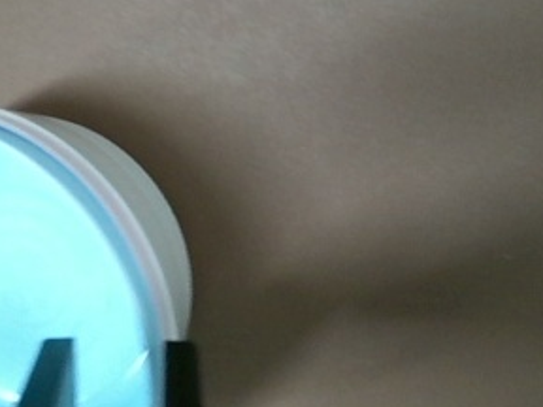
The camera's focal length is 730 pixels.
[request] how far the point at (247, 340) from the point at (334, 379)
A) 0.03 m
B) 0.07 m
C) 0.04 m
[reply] A) 0.03 m
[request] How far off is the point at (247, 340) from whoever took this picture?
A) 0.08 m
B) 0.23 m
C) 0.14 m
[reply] B) 0.23 m
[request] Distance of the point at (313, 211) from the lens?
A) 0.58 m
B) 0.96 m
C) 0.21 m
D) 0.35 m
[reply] C) 0.21 m
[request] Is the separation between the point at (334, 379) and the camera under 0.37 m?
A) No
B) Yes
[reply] B) Yes
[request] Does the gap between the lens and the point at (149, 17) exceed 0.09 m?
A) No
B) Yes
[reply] B) Yes
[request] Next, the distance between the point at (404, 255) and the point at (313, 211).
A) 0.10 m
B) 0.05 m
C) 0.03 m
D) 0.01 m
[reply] C) 0.03 m
